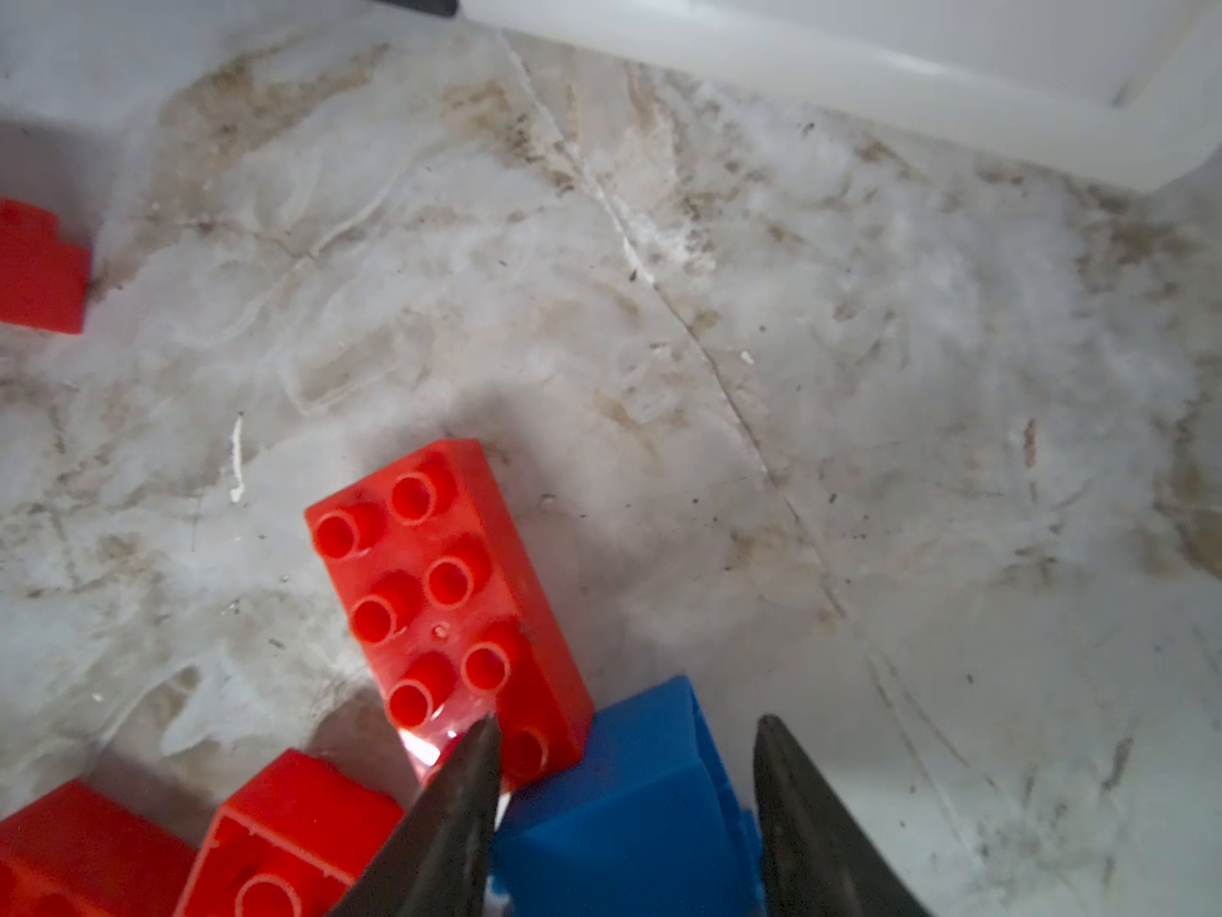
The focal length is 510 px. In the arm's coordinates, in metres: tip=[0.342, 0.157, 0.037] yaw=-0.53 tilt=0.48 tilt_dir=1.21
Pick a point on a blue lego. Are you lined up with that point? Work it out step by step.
Blue lego: pixel (622, 811)
Where the gripper would land: (623, 747)
Offset right in the image ≈ 0.000 m
Offset up in the image ≈ -0.002 m
Image right, in the arm's axes = (cos(yaw), sin(yaw)) = (cos(-0.53), sin(-0.53)) = (0.863, -0.506)
Image up, in the arm's axes = (-sin(yaw), cos(yaw)) = (0.506, 0.863)
Move = offset right × image right + offset up × image up = 0.000 × (0.863, -0.506) + (-0.002) × (0.506, 0.863) = (-0.001, -0.002) m
Target = tip + move = (0.342, 0.157) + (-0.001, -0.002) = (0.341, 0.155) m
Length of the move = √((-0.001)² + (-0.002)²) = 0.002 m
Lined up (within 0.02 m)? 0.002 < 0.02, so yes
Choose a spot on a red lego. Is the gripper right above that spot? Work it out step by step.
Red lego: pixel (446, 587)
Where the gripper would land: (623, 747)
Offset right in the image ≈ -0.035 m
Offset up in the image ≈ 0.027 m
Image right, in the arm's axes = (cos(yaw), sin(yaw)) = (cos(-0.53), sin(-0.53)) = (0.863, -0.506)
Image up, in the arm's axes = (-sin(yaw), cos(yaw)) = (0.506, 0.863)
Move = offset right × image right + offset up × image up = -0.035 × (0.863, -0.506) + 0.027 × (0.506, 0.863) = (-0.017, 0.041) m
Target = tip + move = (0.342, 0.157) + (-0.017, 0.041) = (0.325, 0.198) m
Length of the move = √((-0.017)² + 0.041²) = 0.044 m
Lined up (within 0.02 m)? 0.044 ≥ 0.02, so no
